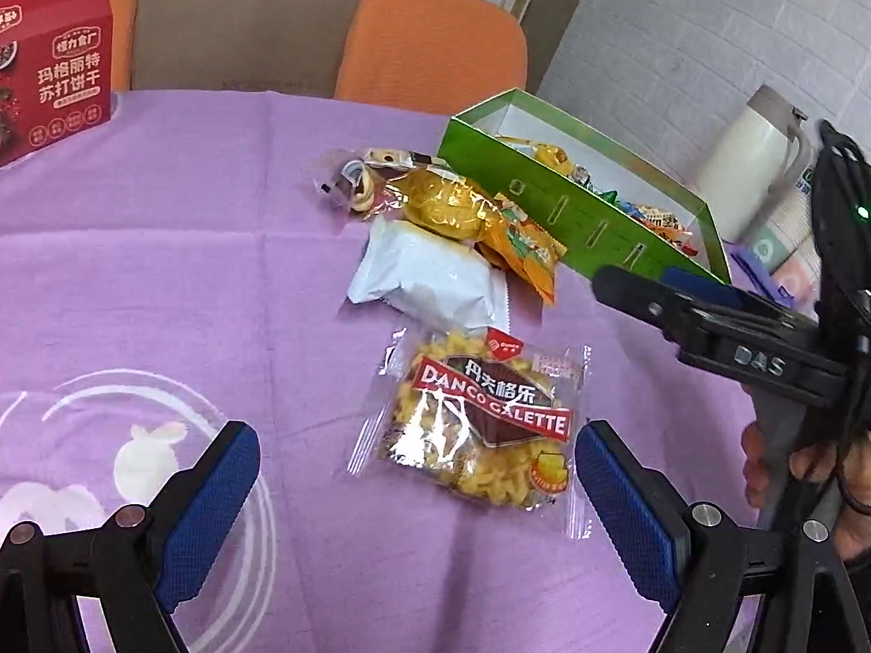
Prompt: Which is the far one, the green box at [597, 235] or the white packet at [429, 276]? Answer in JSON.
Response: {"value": "green box"}

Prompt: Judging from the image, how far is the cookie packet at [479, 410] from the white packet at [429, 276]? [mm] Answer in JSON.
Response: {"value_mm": 84}

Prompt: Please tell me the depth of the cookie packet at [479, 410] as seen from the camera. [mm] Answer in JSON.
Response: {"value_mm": 190}

